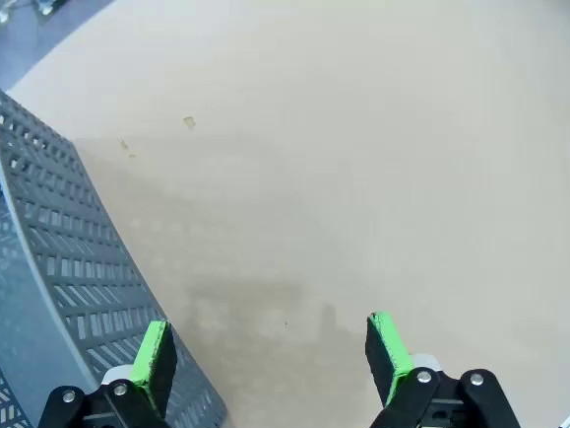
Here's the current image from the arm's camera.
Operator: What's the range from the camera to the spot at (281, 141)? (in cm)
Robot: 26.1
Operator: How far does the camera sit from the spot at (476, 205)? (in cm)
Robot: 24.5
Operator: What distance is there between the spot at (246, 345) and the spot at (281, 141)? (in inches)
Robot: 5.9
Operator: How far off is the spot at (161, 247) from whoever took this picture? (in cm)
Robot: 25.7
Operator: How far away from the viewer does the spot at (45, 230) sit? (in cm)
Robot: 15.9
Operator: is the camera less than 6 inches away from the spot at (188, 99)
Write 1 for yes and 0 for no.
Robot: 0
